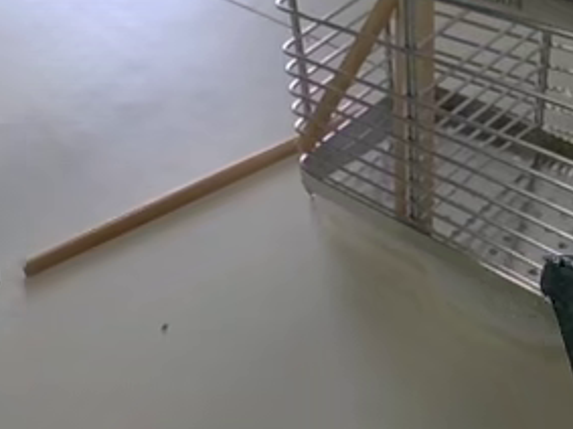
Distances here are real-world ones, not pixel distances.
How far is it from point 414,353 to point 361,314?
2.8 centimetres

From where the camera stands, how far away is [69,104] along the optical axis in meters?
0.480

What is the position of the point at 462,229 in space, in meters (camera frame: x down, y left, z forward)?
(0.006, -0.069, 0.338)

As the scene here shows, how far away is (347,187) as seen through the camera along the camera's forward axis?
38.5 centimetres

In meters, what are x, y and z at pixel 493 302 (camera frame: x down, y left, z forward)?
(0.035, -0.080, 0.333)

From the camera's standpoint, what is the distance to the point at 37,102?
486 mm

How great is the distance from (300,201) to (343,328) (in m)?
0.082

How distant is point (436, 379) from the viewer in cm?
30.8

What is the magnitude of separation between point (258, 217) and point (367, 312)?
0.257ft

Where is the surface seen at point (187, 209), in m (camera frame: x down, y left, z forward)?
(-0.003, 0.050, 0.396)

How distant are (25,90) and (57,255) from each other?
6.74 inches

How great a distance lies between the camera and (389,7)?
31.2 cm

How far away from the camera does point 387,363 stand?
1.037 ft

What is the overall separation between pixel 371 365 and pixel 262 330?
0.047 m

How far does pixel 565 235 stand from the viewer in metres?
0.323

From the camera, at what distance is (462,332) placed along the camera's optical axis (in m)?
0.323

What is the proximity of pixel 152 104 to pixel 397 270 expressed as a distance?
194 millimetres

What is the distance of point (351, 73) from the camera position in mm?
333
